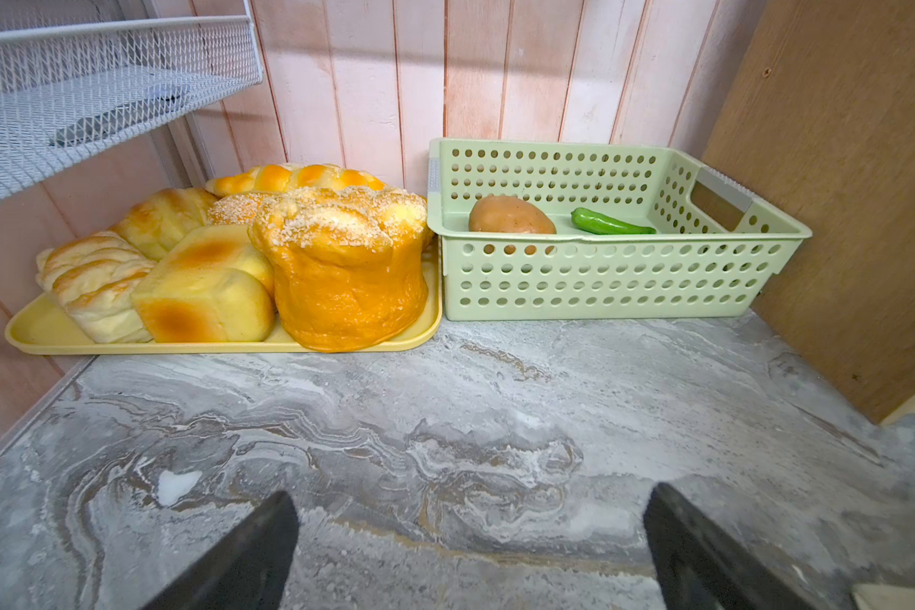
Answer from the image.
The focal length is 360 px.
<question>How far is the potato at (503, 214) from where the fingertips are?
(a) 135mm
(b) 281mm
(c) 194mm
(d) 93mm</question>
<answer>b</answer>
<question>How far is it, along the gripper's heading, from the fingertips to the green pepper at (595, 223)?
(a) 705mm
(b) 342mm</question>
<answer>b</answer>
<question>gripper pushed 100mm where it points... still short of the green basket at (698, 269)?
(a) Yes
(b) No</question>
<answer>a</answer>
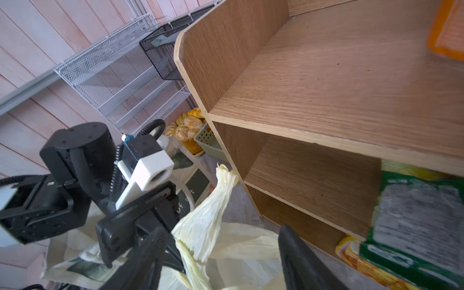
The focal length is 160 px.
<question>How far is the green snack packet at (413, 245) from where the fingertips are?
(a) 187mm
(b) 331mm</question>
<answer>a</answer>
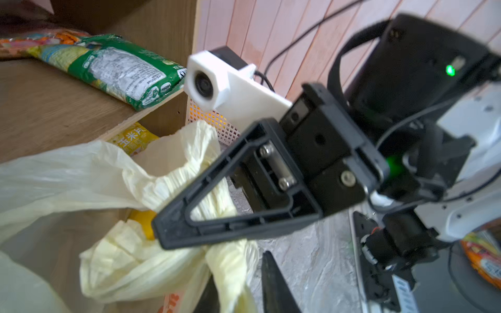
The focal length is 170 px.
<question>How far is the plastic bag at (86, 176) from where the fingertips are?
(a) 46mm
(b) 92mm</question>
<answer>b</answer>
